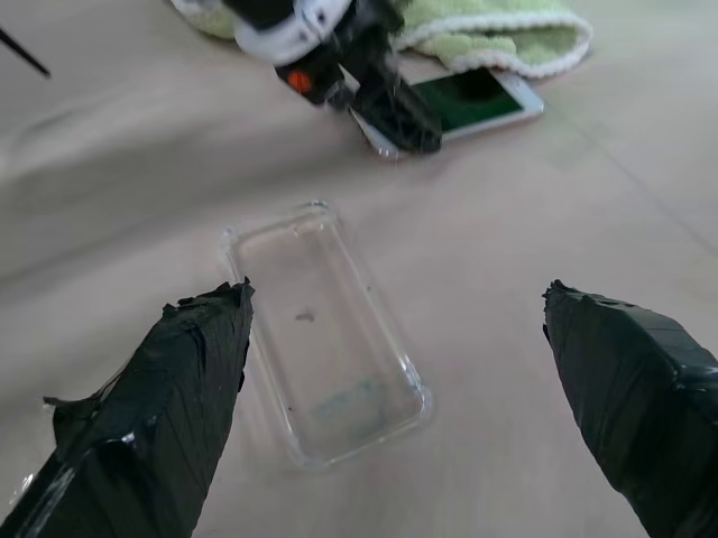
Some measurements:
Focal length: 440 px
[request] what is distance of pixel <411, 281> to the camera
[reply] 0.215 meters.
[request] I'd like the distance from the camera to pixel <357, 501>.
[reply] 0.160 meters.
[request] depth of pixel <578, 414>
[reply] 0.085 meters.
[request] Report the depth value at pixel <436, 212>.
[reply] 0.238 meters.
